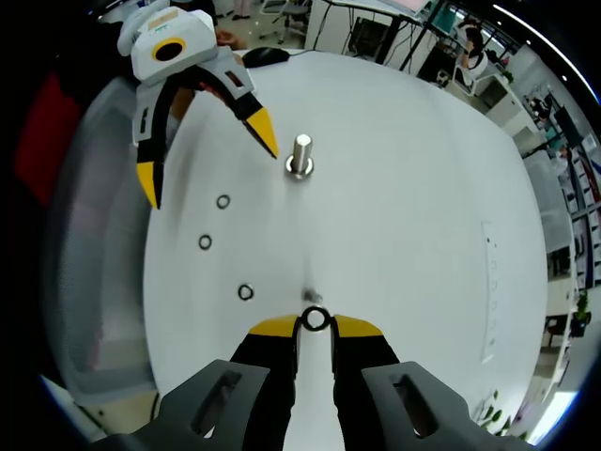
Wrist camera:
[request] camera to the large upright bolt at 300,155 distance pls
Roughly is fine.
[reply] about 8 inches
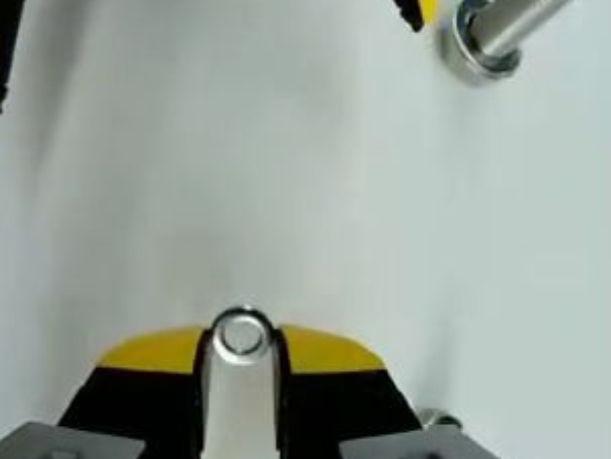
[request] camera to the spot at 443,305 distance pls
Roughly is fine.
[reply] about 6 inches
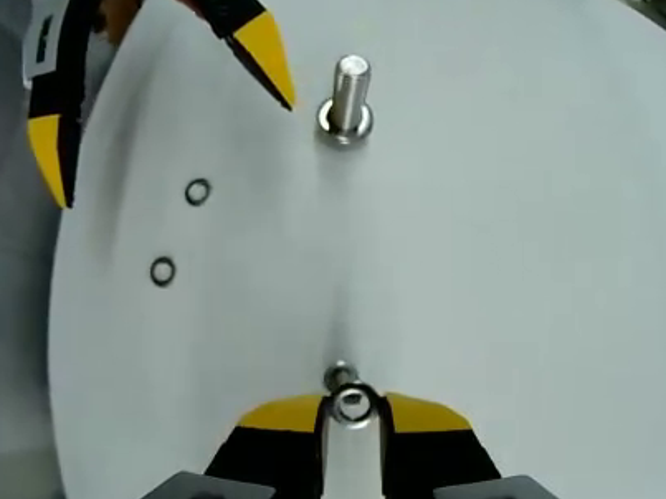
[request] camera to the thick bolt at 344,103 distance pls
Roughly is fine.
[reply] about 7 inches
